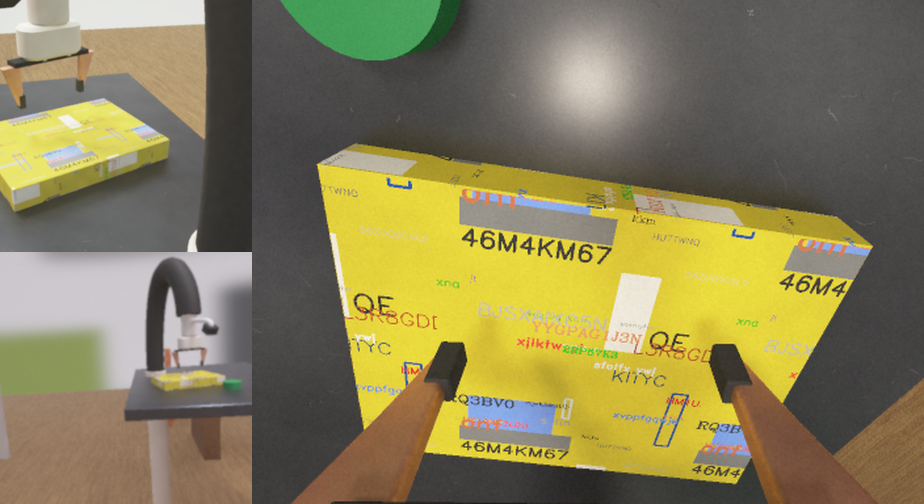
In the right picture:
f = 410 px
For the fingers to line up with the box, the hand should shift 0.5 centimeters left.
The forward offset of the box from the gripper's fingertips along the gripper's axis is 3.3 centimeters.
